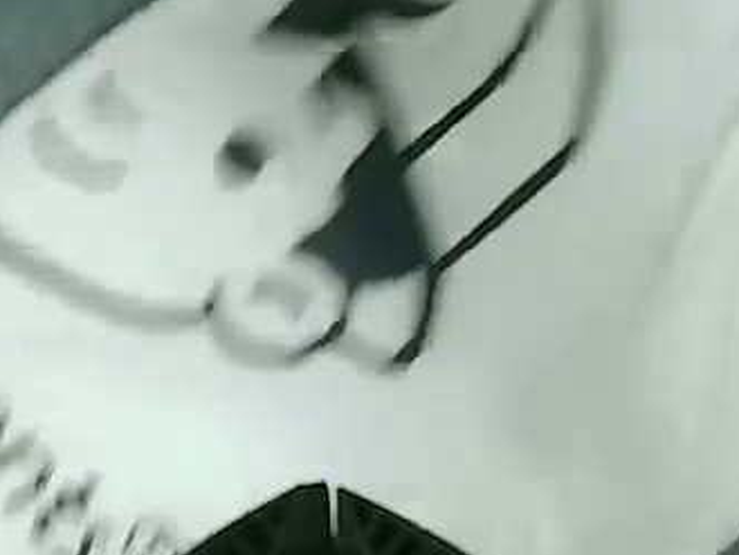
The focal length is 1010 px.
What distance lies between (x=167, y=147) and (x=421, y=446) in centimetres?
7.8

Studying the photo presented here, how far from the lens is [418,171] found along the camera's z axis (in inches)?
7.76

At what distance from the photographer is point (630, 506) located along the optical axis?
20.1cm

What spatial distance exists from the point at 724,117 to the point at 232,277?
98mm

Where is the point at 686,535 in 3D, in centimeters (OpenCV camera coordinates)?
(6.4, 5.2, 20.1)

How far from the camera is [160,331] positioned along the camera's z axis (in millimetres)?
207

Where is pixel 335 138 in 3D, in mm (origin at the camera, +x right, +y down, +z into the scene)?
(-6, -27, 198)

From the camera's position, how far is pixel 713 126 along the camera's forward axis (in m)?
0.188

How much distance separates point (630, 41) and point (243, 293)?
8.8 cm

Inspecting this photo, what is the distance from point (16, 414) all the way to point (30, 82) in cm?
6.8

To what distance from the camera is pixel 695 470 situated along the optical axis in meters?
0.199

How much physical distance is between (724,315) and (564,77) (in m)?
0.055

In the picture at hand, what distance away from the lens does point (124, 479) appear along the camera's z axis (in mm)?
211

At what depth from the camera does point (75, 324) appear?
208mm

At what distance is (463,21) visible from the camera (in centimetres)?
19.4

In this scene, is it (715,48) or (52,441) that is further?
(52,441)

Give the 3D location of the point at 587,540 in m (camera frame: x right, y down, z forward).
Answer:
(0.044, 0.054, 0.203)

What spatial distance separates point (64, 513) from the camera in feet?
0.701
